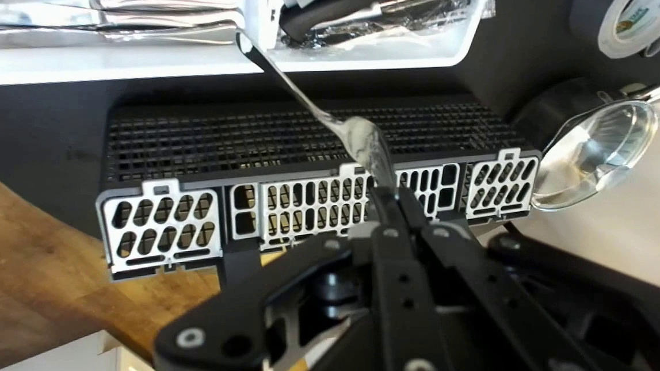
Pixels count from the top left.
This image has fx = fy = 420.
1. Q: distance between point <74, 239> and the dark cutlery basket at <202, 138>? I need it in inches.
53.8 in
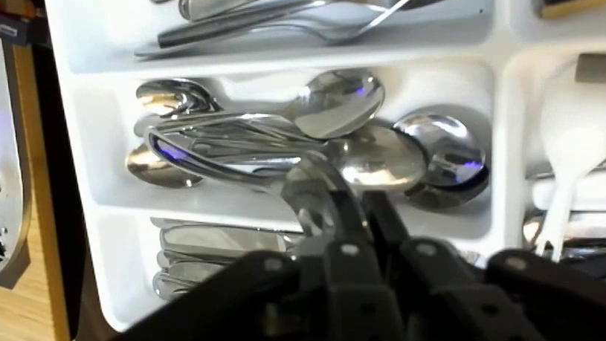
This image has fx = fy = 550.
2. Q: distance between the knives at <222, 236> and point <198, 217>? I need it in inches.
1.4 in
